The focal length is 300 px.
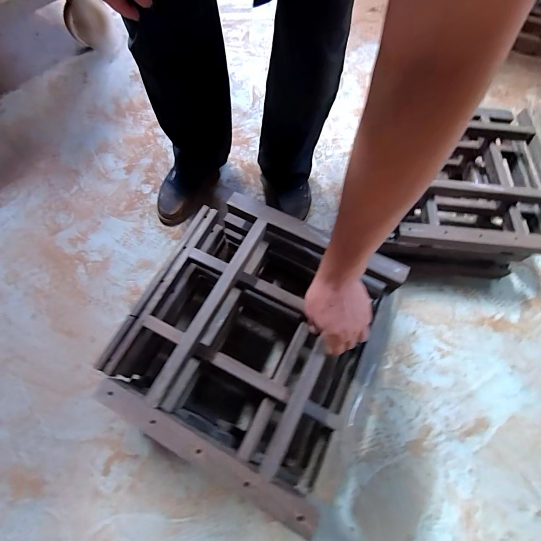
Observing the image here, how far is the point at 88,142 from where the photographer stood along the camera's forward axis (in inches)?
32.02

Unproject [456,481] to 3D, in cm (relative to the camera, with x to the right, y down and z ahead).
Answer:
(35.3, 40.0, 58.3)

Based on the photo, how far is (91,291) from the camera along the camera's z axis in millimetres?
661

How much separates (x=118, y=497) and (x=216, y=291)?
1.397 feet

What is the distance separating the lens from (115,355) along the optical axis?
1.496ft

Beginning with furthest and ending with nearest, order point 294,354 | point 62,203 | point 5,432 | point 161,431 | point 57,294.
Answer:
point 62,203
point 57,294
point 5,432
point 294,354
point 161,431

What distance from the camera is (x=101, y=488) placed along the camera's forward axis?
54.0cm

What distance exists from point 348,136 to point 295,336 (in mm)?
645

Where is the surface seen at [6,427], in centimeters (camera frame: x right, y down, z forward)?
(-50.6, 30.0, 55.9)

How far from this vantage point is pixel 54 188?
2.476 feet

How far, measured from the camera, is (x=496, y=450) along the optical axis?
59.9 centimetres

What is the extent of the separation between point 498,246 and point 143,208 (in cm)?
80.8

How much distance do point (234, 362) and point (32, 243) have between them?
60.5 cm

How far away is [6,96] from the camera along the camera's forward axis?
873 mm

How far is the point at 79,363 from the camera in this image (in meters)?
0.601

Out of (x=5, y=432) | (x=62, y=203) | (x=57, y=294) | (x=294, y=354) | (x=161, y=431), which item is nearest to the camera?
(x=161, y=431)

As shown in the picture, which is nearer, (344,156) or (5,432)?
(5,432)

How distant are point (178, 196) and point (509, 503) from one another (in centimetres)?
91.9

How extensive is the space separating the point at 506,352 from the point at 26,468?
996 millimetres

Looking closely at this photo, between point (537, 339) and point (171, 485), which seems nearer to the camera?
point (171, 485)

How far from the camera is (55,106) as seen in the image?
86.9 cm

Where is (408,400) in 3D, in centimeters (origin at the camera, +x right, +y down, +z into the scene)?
(28.5, 26.7, 62.8)

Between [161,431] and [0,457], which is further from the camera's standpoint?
[0,457]
